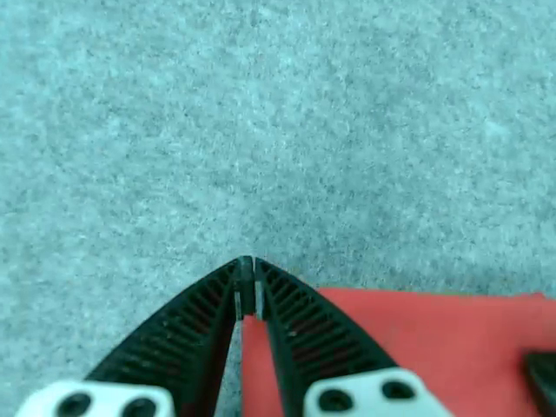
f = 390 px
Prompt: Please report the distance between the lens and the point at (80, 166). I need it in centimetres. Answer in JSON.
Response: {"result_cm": 15.4}

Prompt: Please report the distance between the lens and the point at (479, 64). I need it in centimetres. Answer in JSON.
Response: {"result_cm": 21.7}

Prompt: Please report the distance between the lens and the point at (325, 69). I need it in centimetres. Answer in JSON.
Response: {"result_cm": 18.8}

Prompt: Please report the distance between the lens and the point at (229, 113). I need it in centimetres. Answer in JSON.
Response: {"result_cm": 17.2}

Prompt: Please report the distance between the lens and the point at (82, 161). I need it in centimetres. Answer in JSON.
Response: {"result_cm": 15.4}

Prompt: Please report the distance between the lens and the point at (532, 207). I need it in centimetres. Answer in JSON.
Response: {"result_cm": 21.9}

